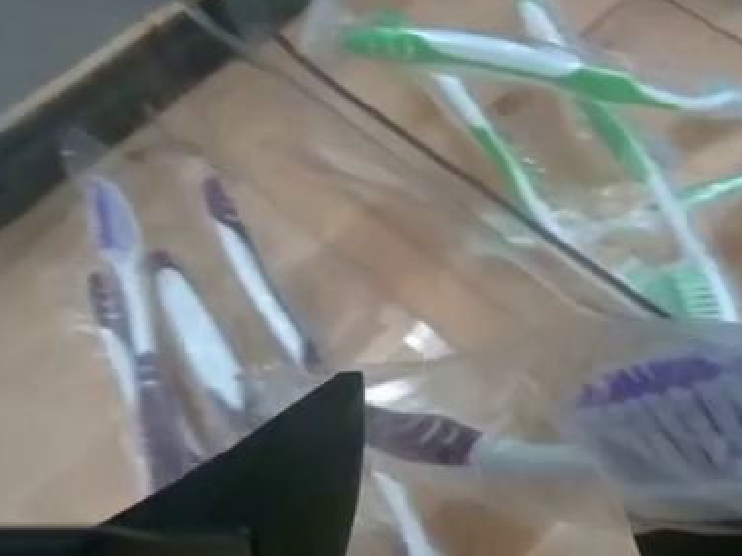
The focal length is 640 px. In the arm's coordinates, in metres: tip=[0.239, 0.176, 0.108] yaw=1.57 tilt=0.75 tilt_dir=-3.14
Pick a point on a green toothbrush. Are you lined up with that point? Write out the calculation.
Green toothbrush: pixel (391, 42)
Spot straight below the gripper: (471, 479)
Offset right in the image ≈ -0.023 m
Offset up in the image ≈ 0.111 m
Image right, in the arm's axes = (cos(yaw), sin(yaw)) = (cos(1.57), sin(1.57)) = (0.001, 1.000)
Image up, in the arm's axes = (-sin(yaw), cos(yaw)) = (-1.000, 0.001)
Move = offset right × image right + offset up × image up = -0.023 × (0.001, 1.000) + 0.111 × (-1.000, 0.001) = (-0.111, -0.023) m
Goal = tip + move = (0.239, 0.176) + (-0.111, -0.023) = (0.128, 0.153) m
Distance to move = √((-0.111)² + (-0.023)²) = 0.113 m
Lined up (within 0.02 m)? 0.113 ≥ 0.02, so no
